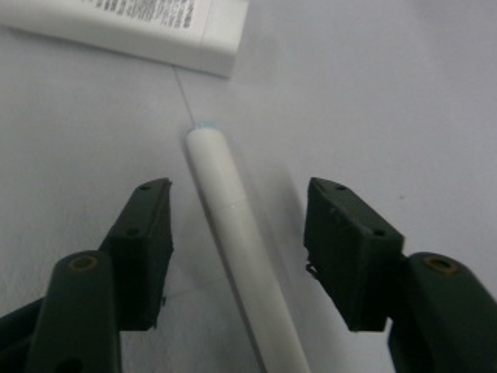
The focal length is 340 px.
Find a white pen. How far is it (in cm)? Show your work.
Location: (230, 210)
Endpoints: (223, 260), (264, 245)
Size in the image = sqrt((264 - 223)**2 + (260 - 245)**2) = 44 px
Actual size ~ 1.5 cm
Depth = focal length * actual size / size in the image = 340 * 1.5 / 44 = 11.6 cm
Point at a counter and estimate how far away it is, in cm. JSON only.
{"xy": [426, 94], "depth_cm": 12.3}
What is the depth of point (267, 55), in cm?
12.4
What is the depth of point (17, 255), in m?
0.114
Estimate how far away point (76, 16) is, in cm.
10.5
